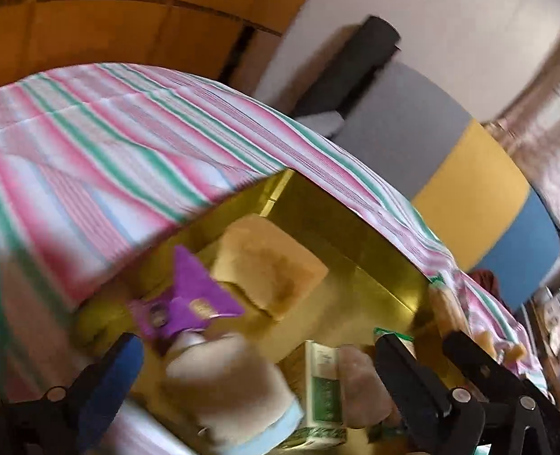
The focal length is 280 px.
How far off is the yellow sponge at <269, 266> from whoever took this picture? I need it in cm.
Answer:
19.3 centimetres
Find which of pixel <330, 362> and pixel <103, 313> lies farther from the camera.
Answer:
pixel <330, 362>
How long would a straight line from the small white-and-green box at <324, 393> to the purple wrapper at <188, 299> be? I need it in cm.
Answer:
10.1 centimetres
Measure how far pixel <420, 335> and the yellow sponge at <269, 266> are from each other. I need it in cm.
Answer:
23.8 centimetres
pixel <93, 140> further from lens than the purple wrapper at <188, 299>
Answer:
yes
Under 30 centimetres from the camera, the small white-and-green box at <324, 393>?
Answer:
yes
